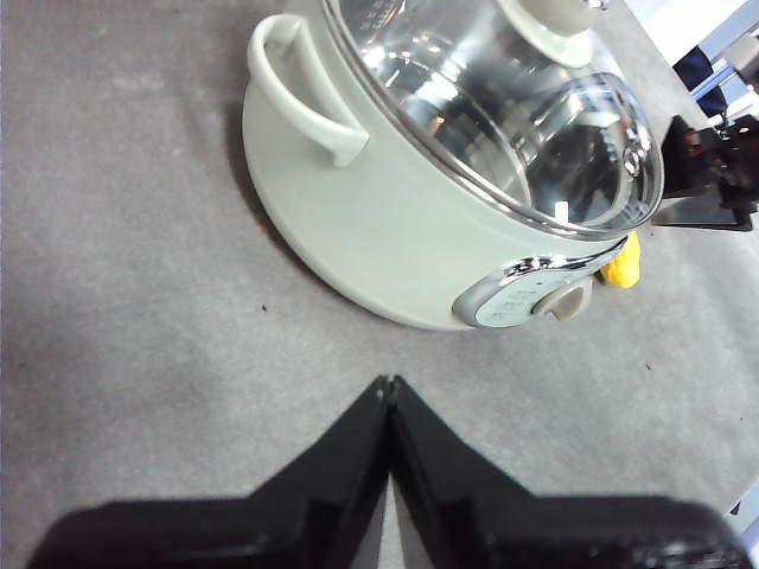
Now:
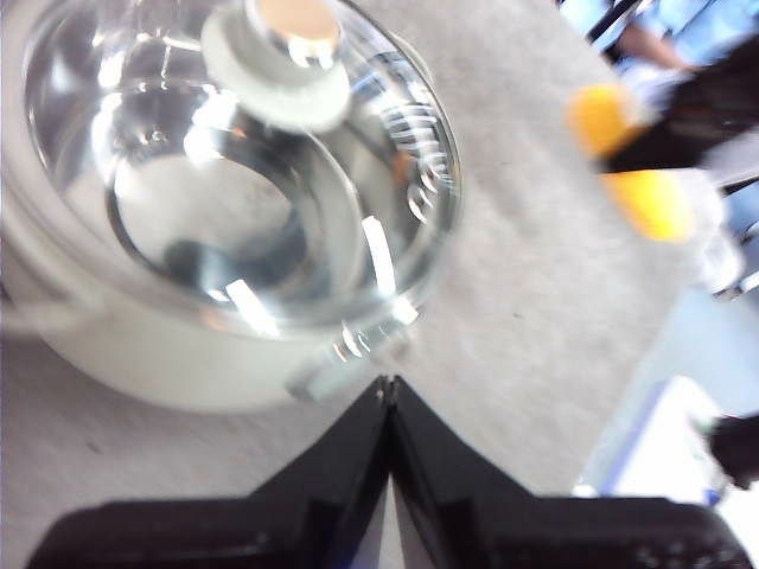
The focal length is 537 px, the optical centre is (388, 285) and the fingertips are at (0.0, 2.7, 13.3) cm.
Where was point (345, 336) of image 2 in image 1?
[535, 253]
